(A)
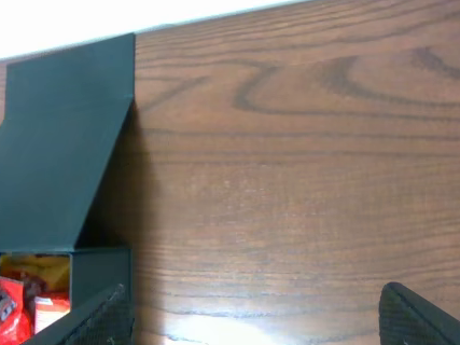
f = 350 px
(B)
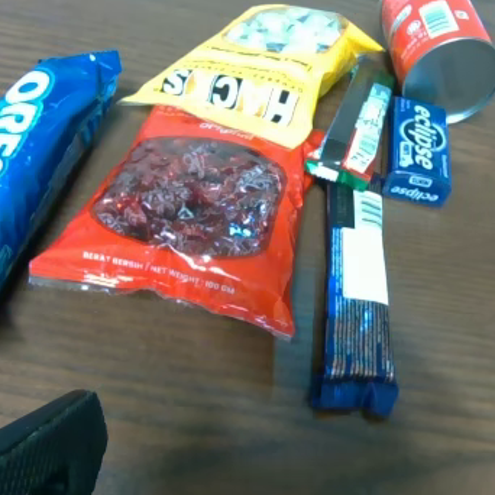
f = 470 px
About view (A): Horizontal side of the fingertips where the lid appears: left
